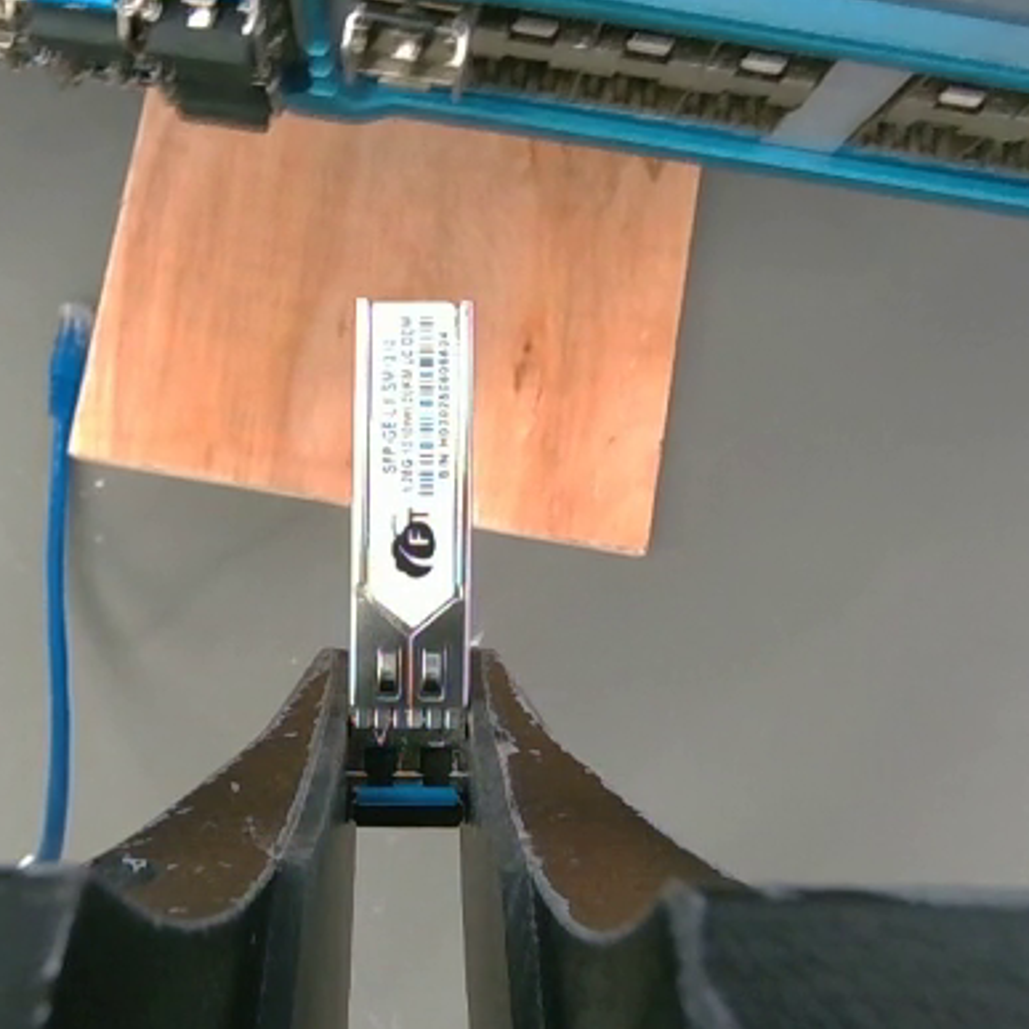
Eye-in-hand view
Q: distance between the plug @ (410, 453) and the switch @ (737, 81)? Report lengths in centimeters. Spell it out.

Six centimetres.

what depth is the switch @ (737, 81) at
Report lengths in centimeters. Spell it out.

Thirteen centimetres.

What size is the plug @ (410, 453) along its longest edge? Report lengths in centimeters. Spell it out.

Six centimetres.

